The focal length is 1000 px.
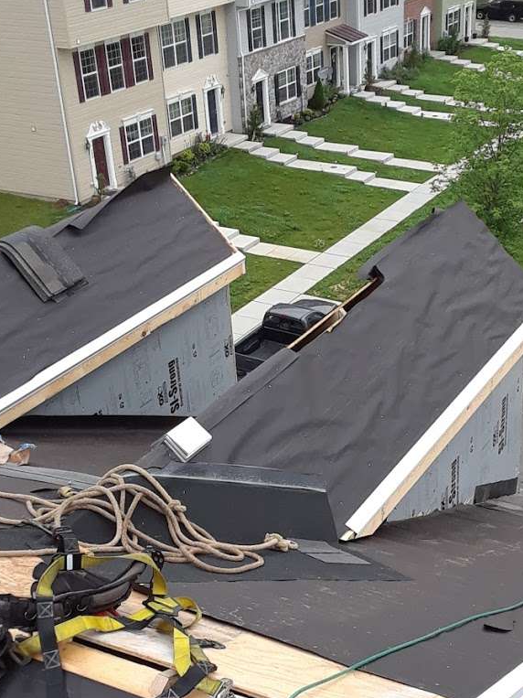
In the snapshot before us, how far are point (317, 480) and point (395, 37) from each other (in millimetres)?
49507

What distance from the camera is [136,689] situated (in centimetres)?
548

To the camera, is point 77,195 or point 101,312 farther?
point 77,195

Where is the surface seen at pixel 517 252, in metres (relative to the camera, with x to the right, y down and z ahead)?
(8.26, -3.09, 32.07)

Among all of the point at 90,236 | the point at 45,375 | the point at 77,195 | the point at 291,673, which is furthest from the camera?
the point at 77,195

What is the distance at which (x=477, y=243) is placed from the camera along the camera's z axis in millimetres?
14611

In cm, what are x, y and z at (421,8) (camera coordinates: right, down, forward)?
(896, -1892, 5688)

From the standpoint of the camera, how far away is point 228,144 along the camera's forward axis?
43374 millimetres

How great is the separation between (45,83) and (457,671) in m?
32.7

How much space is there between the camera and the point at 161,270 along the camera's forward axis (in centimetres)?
1390

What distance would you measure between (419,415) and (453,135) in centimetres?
2252

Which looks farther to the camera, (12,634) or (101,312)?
(101,312)

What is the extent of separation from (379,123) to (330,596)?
137 feet

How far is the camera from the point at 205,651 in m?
5.83

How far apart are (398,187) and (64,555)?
115 feet

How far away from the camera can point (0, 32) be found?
118 feet

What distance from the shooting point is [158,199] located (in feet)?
49.5

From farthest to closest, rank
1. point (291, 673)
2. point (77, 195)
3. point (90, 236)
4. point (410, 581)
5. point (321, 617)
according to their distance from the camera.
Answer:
point (77, 195) > point (90, 236) > point (410, 581) > point (321, 617) > point (291, 673)

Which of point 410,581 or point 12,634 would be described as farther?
point 410,581

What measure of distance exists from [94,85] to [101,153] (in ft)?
7.83

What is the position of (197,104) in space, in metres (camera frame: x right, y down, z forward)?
(-2.57, -10.01, 42.28)

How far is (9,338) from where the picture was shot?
11.8 meters

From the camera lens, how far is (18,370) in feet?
37.3
